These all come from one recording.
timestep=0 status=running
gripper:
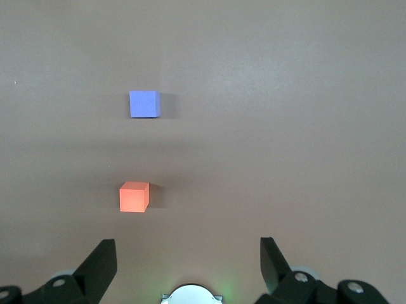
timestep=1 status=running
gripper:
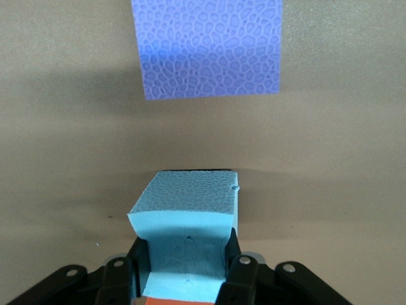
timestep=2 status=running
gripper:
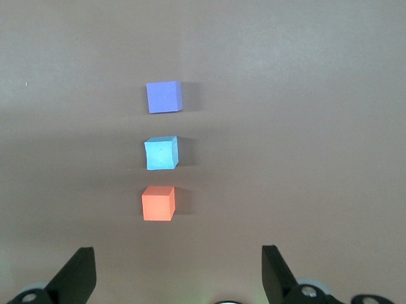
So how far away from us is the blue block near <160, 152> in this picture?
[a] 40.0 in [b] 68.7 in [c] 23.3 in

c

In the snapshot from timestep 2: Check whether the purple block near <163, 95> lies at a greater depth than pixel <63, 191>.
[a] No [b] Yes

a

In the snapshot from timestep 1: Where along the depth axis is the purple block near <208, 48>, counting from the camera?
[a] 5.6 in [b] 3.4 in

a

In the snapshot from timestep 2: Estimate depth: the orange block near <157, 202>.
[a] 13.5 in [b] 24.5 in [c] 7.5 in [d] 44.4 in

b

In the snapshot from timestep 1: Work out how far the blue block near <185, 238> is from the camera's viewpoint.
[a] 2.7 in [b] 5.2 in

b

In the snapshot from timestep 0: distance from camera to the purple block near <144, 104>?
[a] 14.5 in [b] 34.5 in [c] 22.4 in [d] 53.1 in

c

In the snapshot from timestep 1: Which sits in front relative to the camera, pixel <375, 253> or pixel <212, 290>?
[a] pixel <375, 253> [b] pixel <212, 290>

b

